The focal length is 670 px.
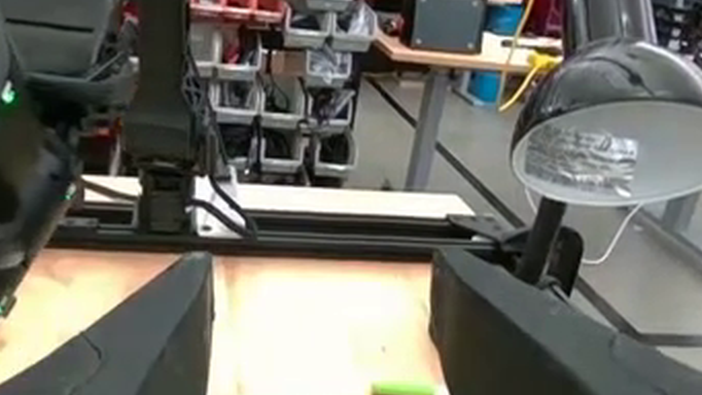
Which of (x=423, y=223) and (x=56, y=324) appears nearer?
(x=56, y=324)

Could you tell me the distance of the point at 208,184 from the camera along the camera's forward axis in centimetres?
74.0

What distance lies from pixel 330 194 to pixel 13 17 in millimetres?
562

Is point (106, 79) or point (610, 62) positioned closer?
point (106, 79)

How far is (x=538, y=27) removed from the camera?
3.996 metres

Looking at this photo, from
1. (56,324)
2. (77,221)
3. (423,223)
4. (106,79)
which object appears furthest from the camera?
(423,223)

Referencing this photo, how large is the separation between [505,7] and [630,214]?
125.4 centimetres

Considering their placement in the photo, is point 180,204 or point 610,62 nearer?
point 610,62

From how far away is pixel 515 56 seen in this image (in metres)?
2.377

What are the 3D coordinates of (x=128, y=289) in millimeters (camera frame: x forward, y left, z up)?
(582, 200, -83)

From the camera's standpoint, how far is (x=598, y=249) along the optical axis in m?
2.872

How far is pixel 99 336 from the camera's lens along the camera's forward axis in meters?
0.071

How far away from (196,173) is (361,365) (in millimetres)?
246

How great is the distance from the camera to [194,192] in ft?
2.225

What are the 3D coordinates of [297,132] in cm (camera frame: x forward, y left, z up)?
(230.0, 19.0, 22.4)

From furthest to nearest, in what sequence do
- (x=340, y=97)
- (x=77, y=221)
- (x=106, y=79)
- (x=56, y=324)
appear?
(x=340, y=97), (x=77, y=221), (x=56, y=324), (x=106, y=79)

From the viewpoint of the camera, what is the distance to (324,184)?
243.6 cm

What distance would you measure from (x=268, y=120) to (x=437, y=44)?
62.4 cm

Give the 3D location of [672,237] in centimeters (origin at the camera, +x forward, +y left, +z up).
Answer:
(297.1, -130.2, -15.9)

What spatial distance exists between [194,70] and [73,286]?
0.734 feet

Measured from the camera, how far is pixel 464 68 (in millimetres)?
2305

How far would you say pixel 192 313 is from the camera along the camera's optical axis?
83 millimetres
